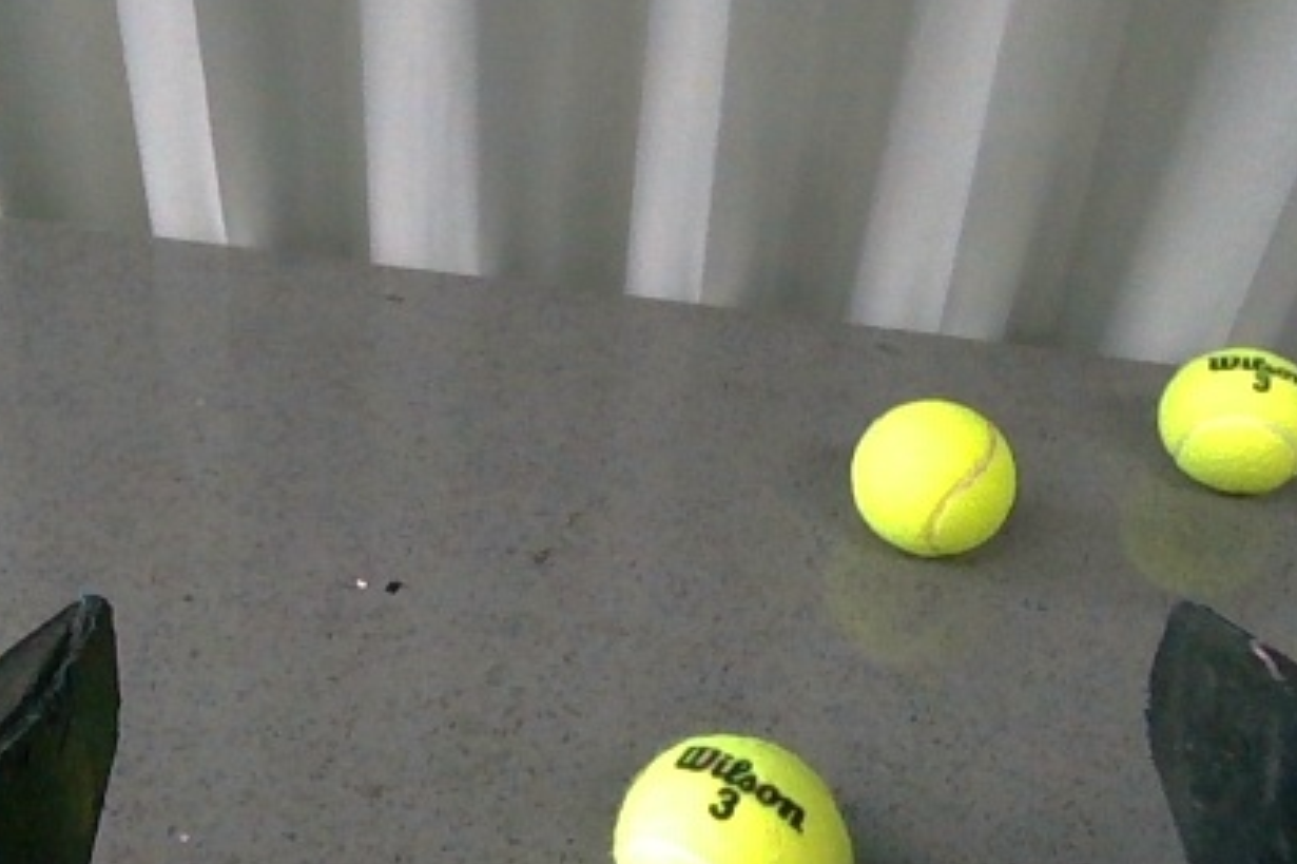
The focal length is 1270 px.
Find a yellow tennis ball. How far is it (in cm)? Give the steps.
Pixel: (732, 852)
Opposite edges: (615, 857), (855, 857)
Span in pixels = 855 - 615 = 240 px
Actual span ≈ 6.8 cm
Depth = focal length · actual span / span in pixels = 1270 · 6.8 / 240 = 36.0 cm
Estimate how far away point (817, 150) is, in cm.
68.2
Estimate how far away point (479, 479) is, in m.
0.581
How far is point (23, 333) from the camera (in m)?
0.687
